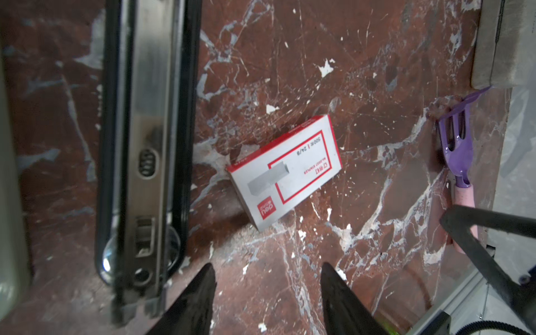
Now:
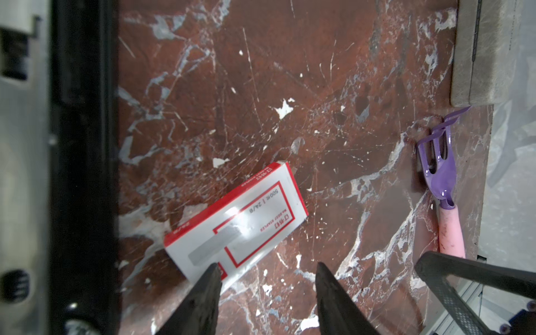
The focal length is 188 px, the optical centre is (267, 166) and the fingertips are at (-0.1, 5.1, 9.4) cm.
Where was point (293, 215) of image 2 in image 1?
[330, 164]
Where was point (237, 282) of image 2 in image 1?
[278, 223]
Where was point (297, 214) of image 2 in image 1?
[334, 164]
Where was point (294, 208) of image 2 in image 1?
[332, 158]
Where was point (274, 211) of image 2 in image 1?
[316, 157]
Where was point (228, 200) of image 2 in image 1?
[279, 141]
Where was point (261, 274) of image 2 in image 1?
[298, 220]
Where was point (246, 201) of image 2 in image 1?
[294, 143]
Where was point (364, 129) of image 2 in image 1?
[392, 99]
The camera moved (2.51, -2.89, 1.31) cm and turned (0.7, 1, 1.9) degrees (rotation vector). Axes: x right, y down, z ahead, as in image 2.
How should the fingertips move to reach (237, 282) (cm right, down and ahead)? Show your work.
In image 1: (278, 223)
Lens distortion: small
With the camera's turn undone = (278, 223) rotated by (-0.7, -1, -1.9) degrees = (277, 225)
Shift in y = 225 - 282 = -57 px
Pixels from centre = 225 - 166 = 59 px
Depth = (focal length · move down - pixels from centre · move ahead) / shift = (188 · (-2.89) - 59 · 1.31) / (-57) = (-543.32 - 77.29) / (-57) = -620.61 / (-57) = 10.9 cm
Right of the camera ≈ -1.7 cm
Down from the camera ≈ 6.3 cm
From the fingertips = (right, down, depth) - fingertips = (-1.7, 6.3, 10.9) - (-0.1, 5.1, 9.4) = (-1.6, 1.2, 1.5) cm
Between the fingers? maybe
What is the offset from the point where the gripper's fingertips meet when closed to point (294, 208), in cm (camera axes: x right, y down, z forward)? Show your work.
In image 1: (332, 158)
Lens distortion: small, but non-square pixels can throw off triangulation
Depth by eye ≈ 11.7 cm
Right of the camera ≈ 1.7 cm
Down from the camera ≈ 2.4 cm
From the fingertips = (right, down, depth) - fingertips = (1.7, 2.4, 11.7) - (-0.1, 5.1, 9.4) = (1.8, -2.7, 2.3) cm
Between the fingers? no
